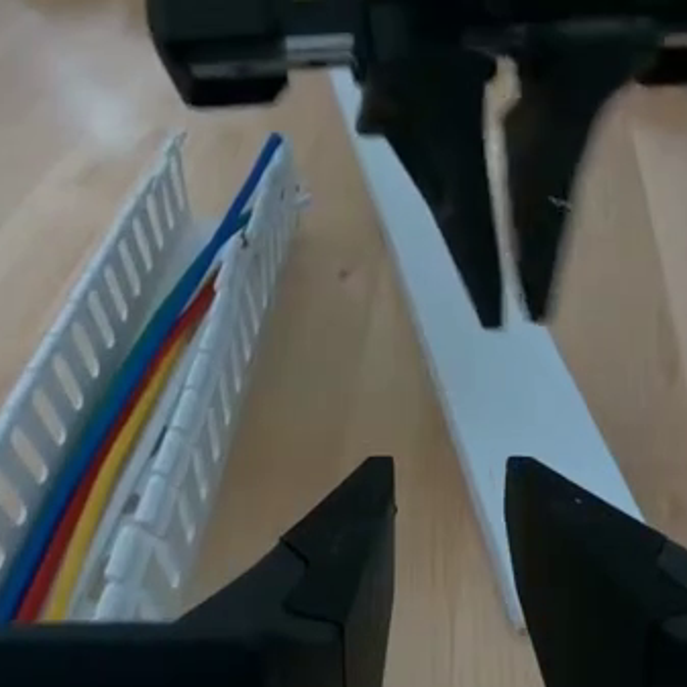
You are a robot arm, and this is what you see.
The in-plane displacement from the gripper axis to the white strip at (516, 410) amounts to 0.03 metres to the right and 0.04 metres down.
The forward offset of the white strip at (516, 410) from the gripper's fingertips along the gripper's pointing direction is 0.13 metres.
